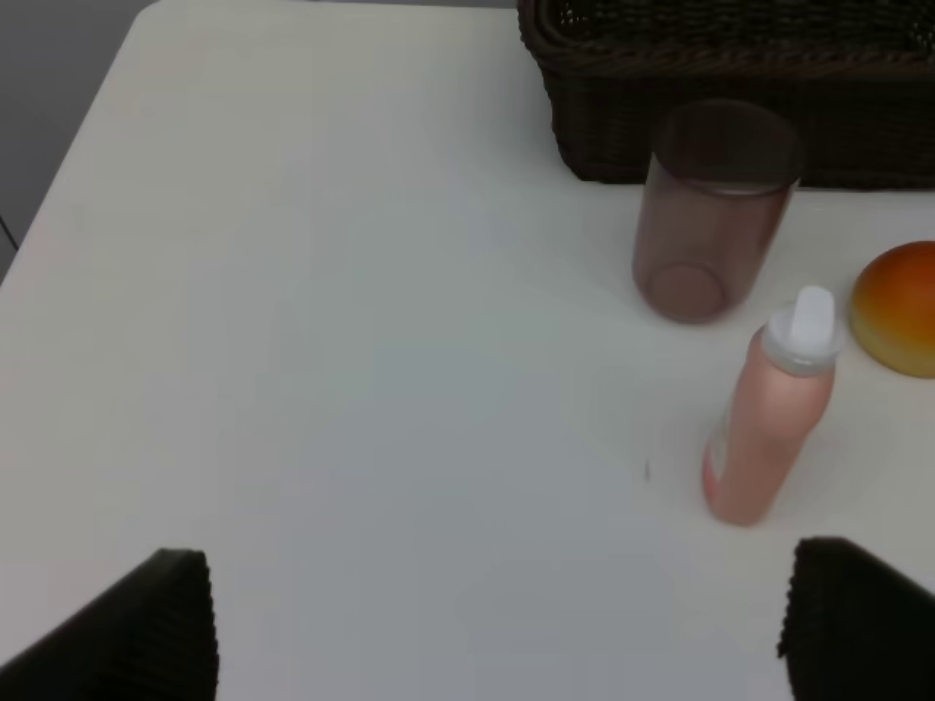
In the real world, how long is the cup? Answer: About 11.2 cm
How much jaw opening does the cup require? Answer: About 6.5 cm
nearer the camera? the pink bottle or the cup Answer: The pink bottle
